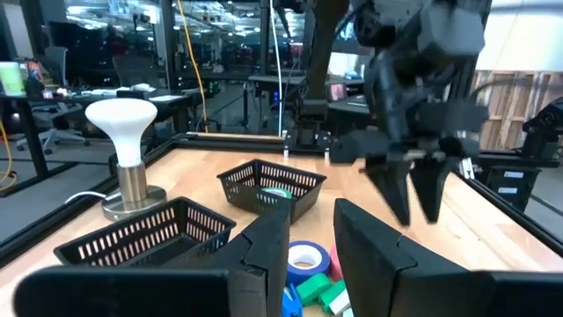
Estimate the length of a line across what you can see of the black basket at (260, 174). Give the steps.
True size ≈ 17.4 cm
Opposite edges: (217, 176), (315, 201)
Size in pixels = √((315 - 217)² + (201 - 176)²) = 101 px
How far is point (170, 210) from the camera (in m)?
0.392
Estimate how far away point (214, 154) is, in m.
0.763
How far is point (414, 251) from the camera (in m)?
0.065
